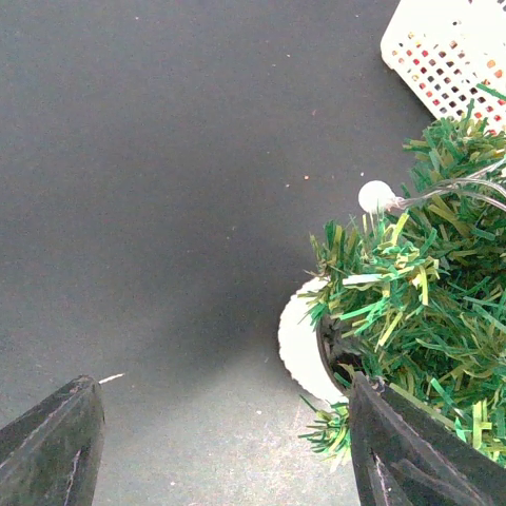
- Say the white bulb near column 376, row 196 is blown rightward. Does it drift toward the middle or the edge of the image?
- The edge
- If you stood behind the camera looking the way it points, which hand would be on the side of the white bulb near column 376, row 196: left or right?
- Right
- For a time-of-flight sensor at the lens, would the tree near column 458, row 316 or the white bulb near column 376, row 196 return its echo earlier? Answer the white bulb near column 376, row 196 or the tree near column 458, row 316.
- The tree
